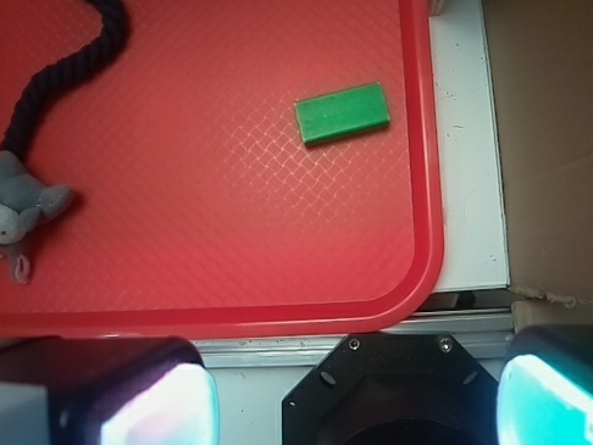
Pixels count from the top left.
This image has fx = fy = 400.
the green block @ (341, 113) grasp width: 3 cm
the green block @ (341, 113) end-to-end length: 6 cm
